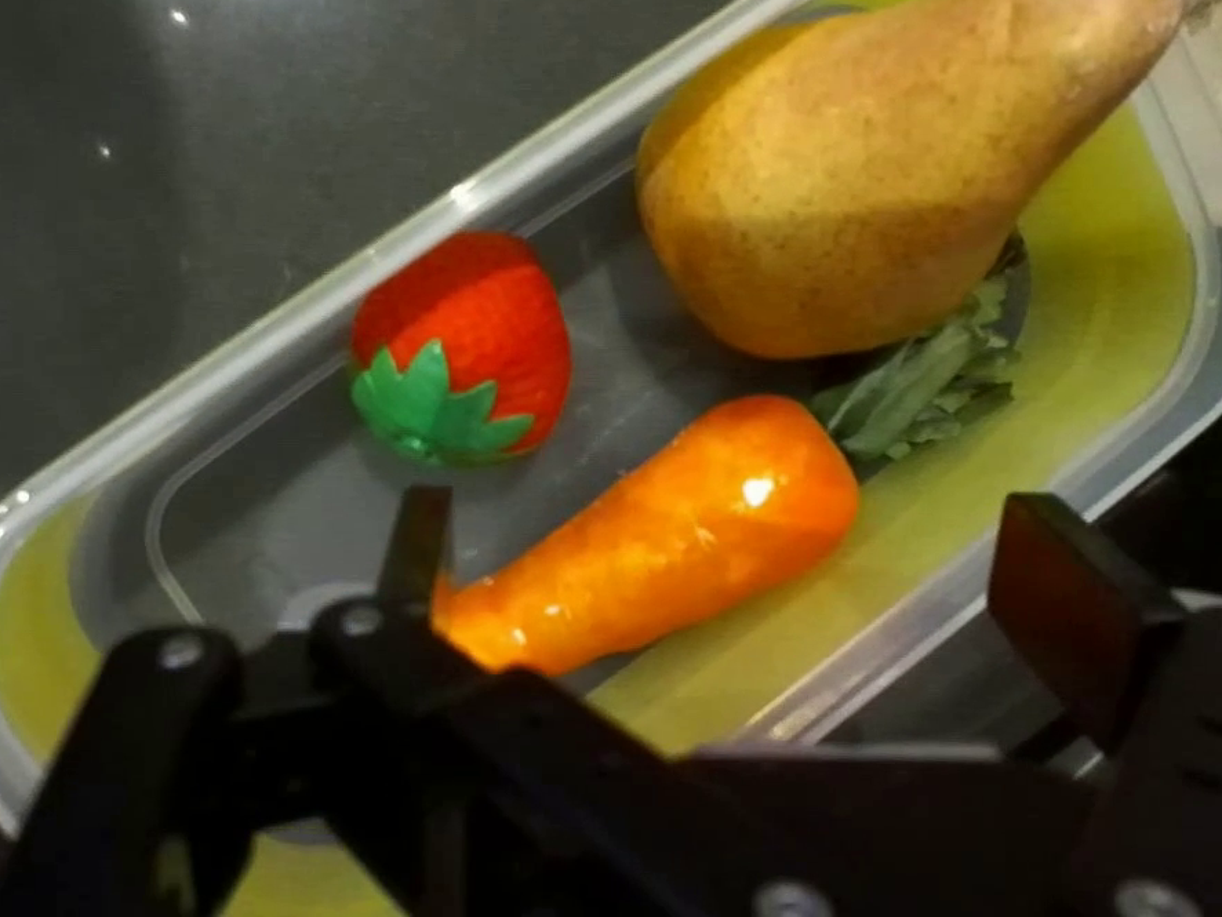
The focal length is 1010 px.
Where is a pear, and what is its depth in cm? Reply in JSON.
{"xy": [873, 173], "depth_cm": 16.0}
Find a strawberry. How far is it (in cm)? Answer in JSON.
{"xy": [482, 317], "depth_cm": 18.0}
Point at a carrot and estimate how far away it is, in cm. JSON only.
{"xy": [679, 532], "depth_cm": 19.7}
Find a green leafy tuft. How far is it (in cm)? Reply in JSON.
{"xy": [923, 386], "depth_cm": 21.9}
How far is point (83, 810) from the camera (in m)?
0.085
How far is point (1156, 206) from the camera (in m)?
0.200
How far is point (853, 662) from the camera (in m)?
0.185
